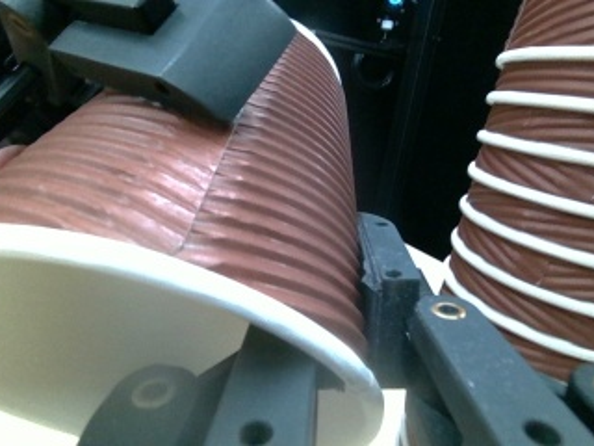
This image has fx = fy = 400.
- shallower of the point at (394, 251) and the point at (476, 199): the point at (394, 251)
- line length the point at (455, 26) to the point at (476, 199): 1303mm
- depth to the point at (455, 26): 1234mm
